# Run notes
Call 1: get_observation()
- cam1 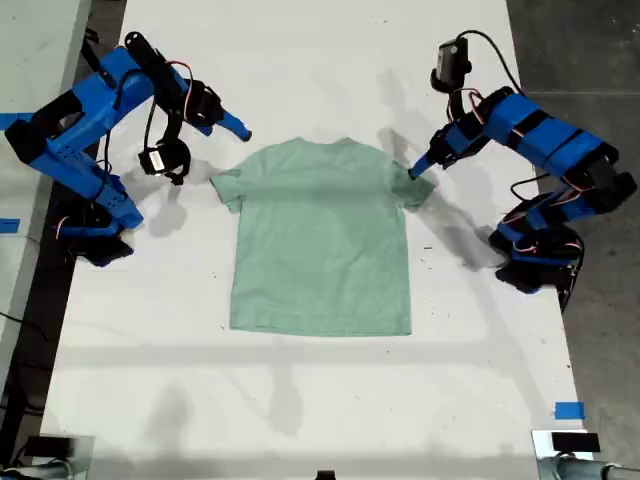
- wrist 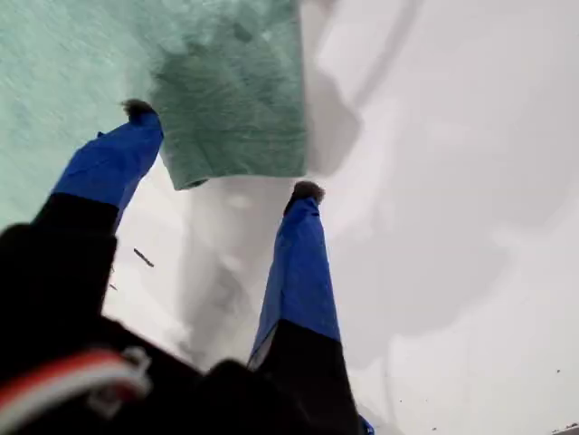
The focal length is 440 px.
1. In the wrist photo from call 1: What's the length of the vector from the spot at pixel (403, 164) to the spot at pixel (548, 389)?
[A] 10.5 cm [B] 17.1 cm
[B] 17.1 cm
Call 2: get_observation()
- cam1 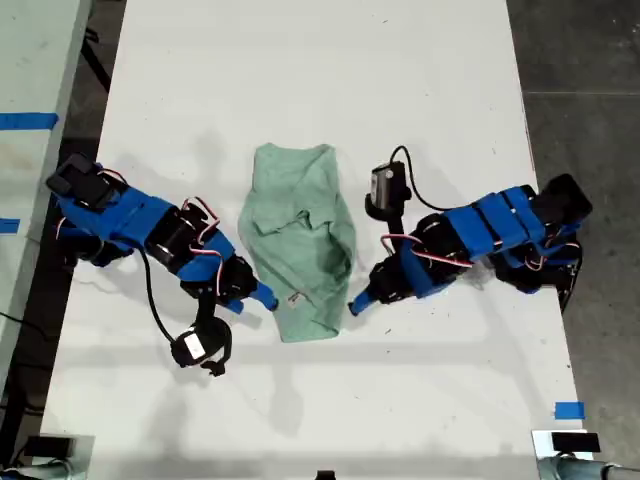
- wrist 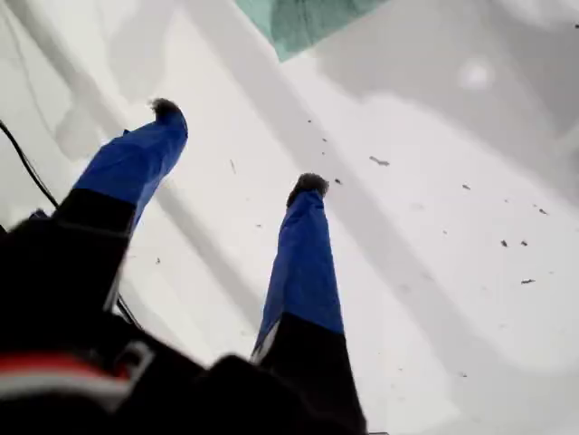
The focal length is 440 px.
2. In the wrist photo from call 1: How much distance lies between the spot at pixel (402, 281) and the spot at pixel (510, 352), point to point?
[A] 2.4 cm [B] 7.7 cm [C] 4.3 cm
[B] 7.7 cm
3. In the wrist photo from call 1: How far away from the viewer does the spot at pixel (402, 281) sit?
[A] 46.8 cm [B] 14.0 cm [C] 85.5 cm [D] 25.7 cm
[D] 25.7 cm
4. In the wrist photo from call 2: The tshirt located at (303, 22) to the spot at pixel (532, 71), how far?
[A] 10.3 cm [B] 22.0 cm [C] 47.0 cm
[A] 10.3 cm
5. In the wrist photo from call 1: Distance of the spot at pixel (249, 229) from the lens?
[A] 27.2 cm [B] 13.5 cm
[A] 27.2 cm
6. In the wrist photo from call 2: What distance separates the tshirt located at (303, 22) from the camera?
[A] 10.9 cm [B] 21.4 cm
[B] 21.4 cm
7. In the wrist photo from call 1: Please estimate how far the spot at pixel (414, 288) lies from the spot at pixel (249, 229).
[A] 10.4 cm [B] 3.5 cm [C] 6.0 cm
[A] 10.4 cm
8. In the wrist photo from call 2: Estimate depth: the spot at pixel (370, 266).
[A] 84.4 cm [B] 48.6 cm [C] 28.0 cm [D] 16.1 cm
[C] 28.0 cm
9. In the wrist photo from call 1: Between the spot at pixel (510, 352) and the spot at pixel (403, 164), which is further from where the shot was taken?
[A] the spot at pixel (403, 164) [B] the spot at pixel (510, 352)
[B] the spot at pixel (510, 352)
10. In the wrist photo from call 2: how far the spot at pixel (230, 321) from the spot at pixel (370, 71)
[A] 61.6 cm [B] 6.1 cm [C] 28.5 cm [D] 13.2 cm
[C] 28.5 cm
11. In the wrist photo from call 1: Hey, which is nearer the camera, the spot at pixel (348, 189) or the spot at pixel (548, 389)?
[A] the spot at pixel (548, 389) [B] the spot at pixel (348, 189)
[B] the spot at pixel (348, 189)
